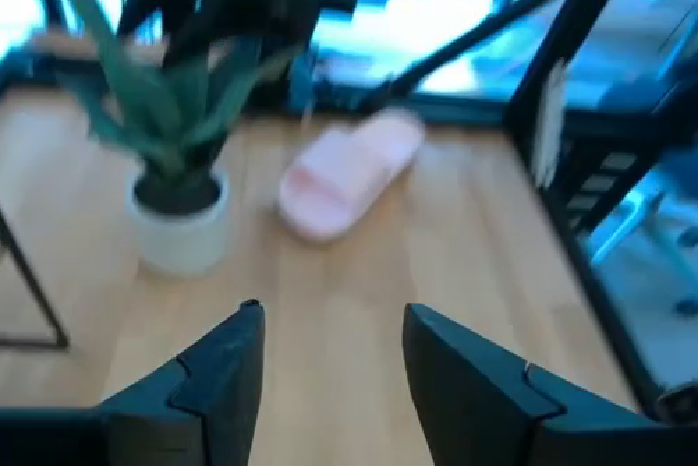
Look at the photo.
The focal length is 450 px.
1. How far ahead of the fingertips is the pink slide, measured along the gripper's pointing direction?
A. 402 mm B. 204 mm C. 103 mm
A
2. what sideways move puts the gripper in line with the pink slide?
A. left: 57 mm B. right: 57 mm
B
